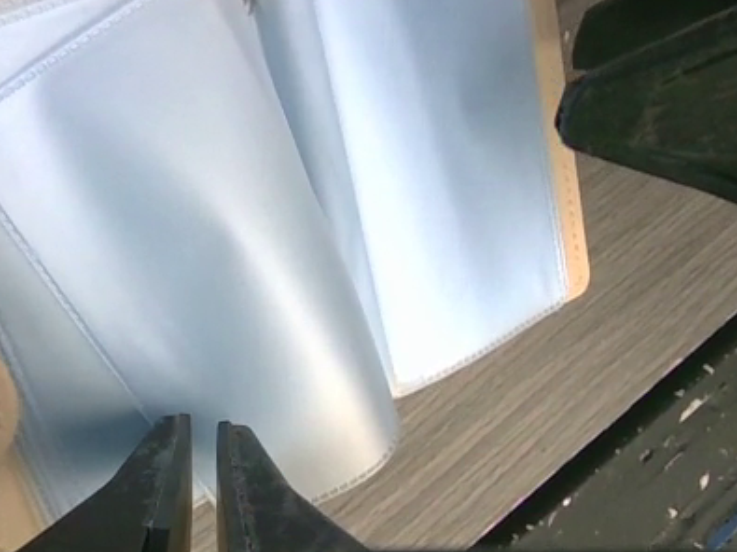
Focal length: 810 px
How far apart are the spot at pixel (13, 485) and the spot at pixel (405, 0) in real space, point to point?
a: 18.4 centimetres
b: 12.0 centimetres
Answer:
b
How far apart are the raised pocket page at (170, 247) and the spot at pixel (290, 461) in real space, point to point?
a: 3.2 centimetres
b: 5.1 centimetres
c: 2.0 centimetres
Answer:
b
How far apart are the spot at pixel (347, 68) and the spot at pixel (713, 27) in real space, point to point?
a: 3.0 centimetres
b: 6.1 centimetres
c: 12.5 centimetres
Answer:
b
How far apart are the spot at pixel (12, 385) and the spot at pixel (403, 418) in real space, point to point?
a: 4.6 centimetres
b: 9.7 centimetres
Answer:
b
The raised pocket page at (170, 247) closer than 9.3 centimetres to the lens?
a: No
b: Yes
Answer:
a
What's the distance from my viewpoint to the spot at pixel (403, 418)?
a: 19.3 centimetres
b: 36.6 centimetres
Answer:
a
